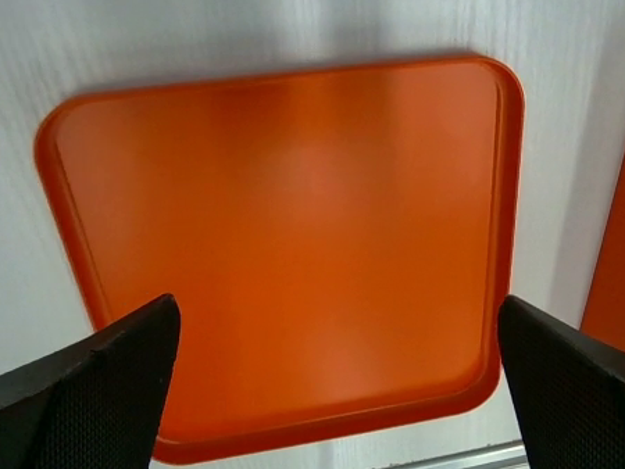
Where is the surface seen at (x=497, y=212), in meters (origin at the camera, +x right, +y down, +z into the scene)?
(0.084, -0.010, 0.243)

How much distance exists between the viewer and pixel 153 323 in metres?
0.131

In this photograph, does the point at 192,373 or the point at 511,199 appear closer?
the point at 511,199

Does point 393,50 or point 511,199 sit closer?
point 393,50

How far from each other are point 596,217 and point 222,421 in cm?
21.1

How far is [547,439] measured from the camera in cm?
11.0

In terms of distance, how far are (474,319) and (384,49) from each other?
0.141 m

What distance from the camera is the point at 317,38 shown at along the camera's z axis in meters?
0.200

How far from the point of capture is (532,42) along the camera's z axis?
21.0 centimetres

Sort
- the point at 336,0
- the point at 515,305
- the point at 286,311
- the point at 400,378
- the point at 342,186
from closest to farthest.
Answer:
the point at 515,305 → the point at 336,0 → the point at 342,186 → the point at 286,311 → the point at 400,378

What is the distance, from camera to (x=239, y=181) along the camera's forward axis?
221 mm

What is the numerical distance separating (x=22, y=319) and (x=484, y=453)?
0.260 metres

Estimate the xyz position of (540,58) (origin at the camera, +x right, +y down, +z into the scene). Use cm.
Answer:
(9.2, -7.1, 21.4)

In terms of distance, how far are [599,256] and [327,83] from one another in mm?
164

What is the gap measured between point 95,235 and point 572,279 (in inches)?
8.86

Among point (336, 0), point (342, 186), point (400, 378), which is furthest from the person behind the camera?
point (400, 378)

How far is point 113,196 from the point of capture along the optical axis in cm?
21.7

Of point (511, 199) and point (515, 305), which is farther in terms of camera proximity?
point (511, 199)

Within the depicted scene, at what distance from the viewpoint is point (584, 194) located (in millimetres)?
246

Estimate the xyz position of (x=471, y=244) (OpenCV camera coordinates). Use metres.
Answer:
(0.074, 0.005, 0.249)

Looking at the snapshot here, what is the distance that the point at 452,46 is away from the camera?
0.681 feet

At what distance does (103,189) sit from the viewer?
0.215m
